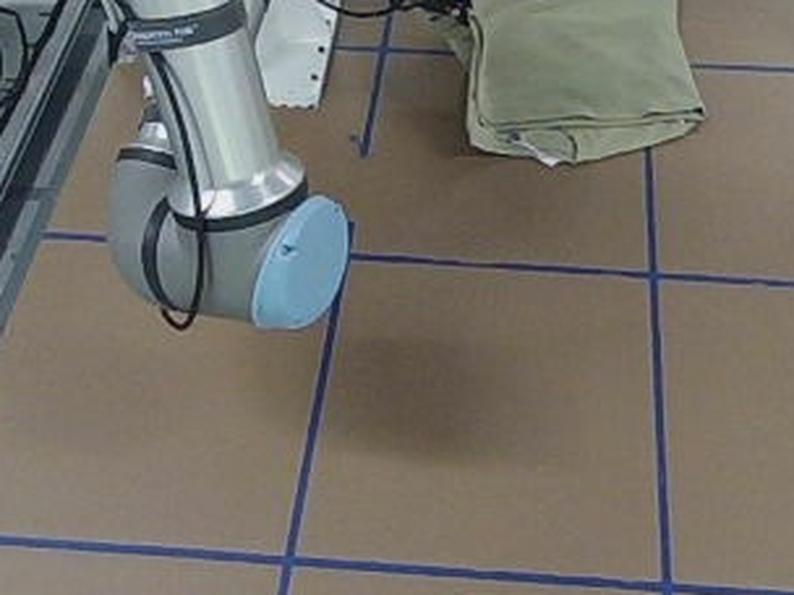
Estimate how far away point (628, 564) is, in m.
1.018
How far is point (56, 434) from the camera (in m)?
1.103
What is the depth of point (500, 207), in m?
1.303
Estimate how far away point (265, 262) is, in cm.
78.6
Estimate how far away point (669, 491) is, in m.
1.064
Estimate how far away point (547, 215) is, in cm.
129.5
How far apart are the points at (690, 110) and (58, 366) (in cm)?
91.5
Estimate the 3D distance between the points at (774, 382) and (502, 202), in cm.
42.3
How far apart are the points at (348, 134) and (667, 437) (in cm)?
61.9
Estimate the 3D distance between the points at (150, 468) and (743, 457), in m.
0.668
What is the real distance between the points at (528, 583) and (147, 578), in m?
0.398
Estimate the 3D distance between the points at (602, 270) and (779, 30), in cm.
56.3
